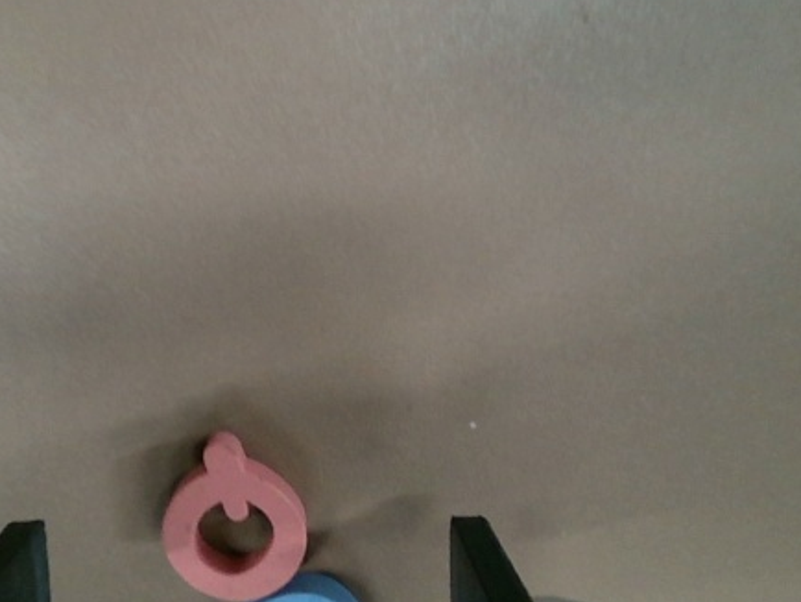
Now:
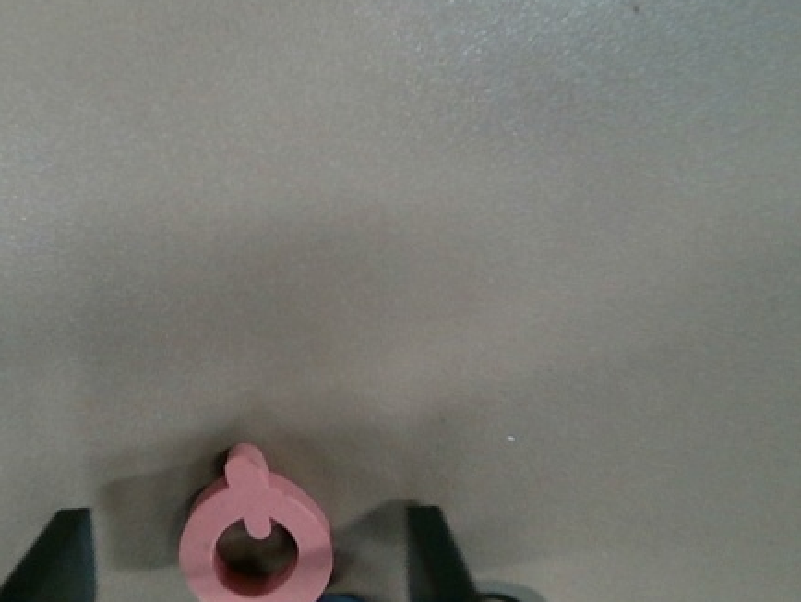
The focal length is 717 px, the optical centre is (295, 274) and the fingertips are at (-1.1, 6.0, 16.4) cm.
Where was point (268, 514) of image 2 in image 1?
[245, 498]
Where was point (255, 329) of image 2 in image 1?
[233, 323]
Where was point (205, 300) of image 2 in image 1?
[184, 297]
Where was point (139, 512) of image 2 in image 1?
[125, 495]
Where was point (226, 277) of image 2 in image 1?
[205, 275]
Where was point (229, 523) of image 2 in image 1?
[209, 506]
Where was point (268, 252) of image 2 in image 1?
[243, 251]
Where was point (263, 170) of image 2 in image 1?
[235, 175]
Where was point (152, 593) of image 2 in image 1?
[138, 571]
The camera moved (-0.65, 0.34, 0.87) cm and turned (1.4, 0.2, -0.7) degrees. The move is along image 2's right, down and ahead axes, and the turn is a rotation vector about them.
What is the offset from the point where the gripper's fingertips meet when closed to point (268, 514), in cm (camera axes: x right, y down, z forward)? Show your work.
In image 1: (245, 498)
Lens distortion: small
With the camera's turn undone = (245, 498) rotated by (-1.4, -0.2, 0.7) degrees = (239, 517)
Parallax in x = 239 - 268 = -29 px
Pixels from centre = 239 - 295 = -56 px
Depth = (focal length * move right - pixels from centre * move ahead) / parallax = (717 * (-0.65) - (-56) * 0.87) / (-29) = (-466.05 - (-48.72)) / (-29) = -417.33 / (-29) = 14.4 cm
Right of the camera = (x - centre x) * depth / focal length = (268 - 295) * 14.4 / 717 = -0.5 cm
Down from the camera = (y - centre y) * depth / focal length = (514 - 274) * 14.4 / 717 = 4.8 cm
From the fingertips = (right, down, depth) - fingertips = (-0.5, 4.8, 14.4) - (-1.1, 6.0, 16.4) = (0.6, -1.2, -2.0) cm
Would closing now pinch that exact spot? maybe
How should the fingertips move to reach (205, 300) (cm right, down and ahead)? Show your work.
In image 1: (184, 297)
Lens distortion: small
With the camera's turn undone = (184, 297) rotated by (-1.4, -0.2, 0.7) degrees = (181, 313)
Parallax in x = 181 - 205 = -24 px
Pixels from centre = 181 - 295 = -114 px
Depth = (focal length * move right - pixels from centre * move ahead) / parallax = (717 * (-0.65) - (-114) * 0.87) / (-24) = (-466.05 - (-99.18)) / (-24) = -366.87 / (-24) = 15.3 cm
Right of the camera = (x - centre x) * depth / focal length = (205 - 295) * 15.3 / 717 = -1.9 cm
Down from the camera = (y - centre y) * depth / focal length = (300 - 274) * 15.3 / 717 = 0.6 cm
From the fingertips = (right, down, depth) - fingertips = (-1.9, 0.6, 15.3) - (-1.1, 6.0, 16.4) = (-0.8, -5.4, -1.1) cm
Would closing now pinch that exact spot? no
